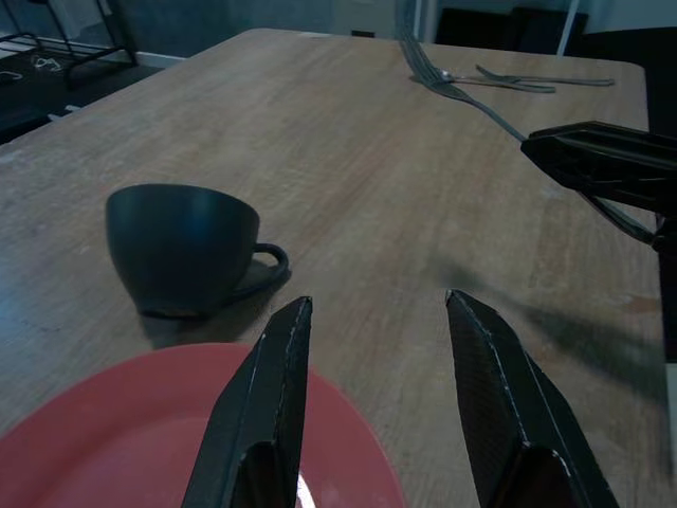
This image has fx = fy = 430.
closest to cam between the spot at pixel column 246, row 278 and the spot at pixel column 252, row 359? Format: JSON
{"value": "spot at pixel column 252, row 359"}
closest to cam between the spot at pixel column 543, row 76 and the spot at pixel column 501, row 424? Format: JSON
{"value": "spot at pixel column 501, row 424"}
closest to cam between the spot at pixel column 637, row 116 and the spot at pixel column 540, row 301? Format: JSON
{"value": "spot at pixel column 540, row 301"}
If I'm looking through this camera, how far away is the spot at pixel column 432, row 144 in inches? Format: JSON
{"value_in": 17.1}
Using depth, how far is the spot at pixel column 637, row 116 from the spot at pixel column 432, row 144 in inches? Format: JSON
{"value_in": 9.1}
